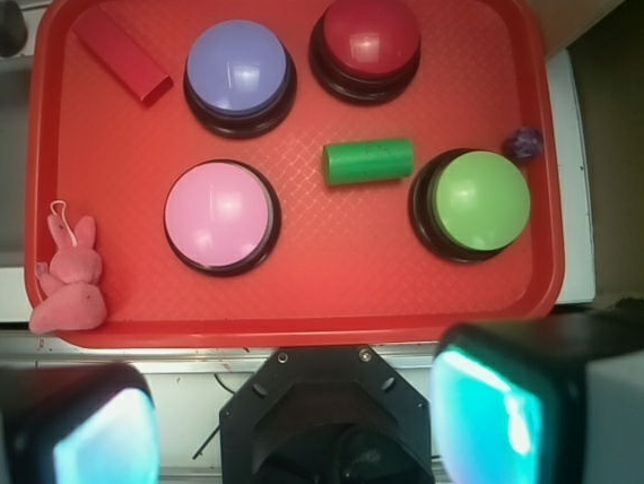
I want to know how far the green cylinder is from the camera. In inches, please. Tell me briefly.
Roughly 10.5 inches from the viewpoint.

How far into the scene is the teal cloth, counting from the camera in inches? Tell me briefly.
There isn't a teal cloth in this view.

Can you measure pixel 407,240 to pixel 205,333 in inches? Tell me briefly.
Roughly 6.6 inches in a straight line.

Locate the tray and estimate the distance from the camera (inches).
122,279, 10.7 inches

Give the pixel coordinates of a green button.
478,200

